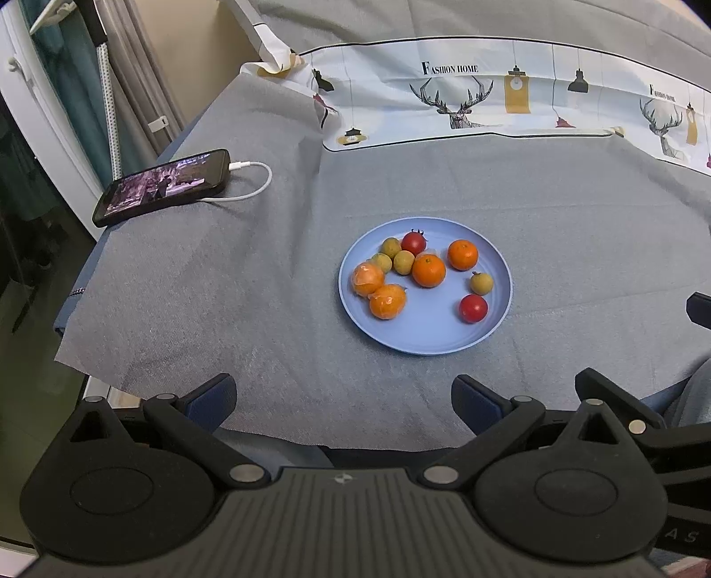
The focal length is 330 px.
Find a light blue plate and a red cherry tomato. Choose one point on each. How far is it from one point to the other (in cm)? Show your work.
Light blue plate: pixel (428, 328), depth: about 35.0 cm
Red cherry tomato: pixel (472, 307), depth: about 33.6 cm
Difference in the image plane: about 5.1 cm
Depth difference = 35.0 - 33.6 = 1.4 cm
Total distance = sqrt(difference in the image plane^2 + depth difference^2) = sqrt(5.1^2 + 1.4^2) = 5.3 cm
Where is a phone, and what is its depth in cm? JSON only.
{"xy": [189, 179], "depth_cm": 29.9}
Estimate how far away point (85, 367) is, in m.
0.20
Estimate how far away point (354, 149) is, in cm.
59.7
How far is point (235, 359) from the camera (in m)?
0.26
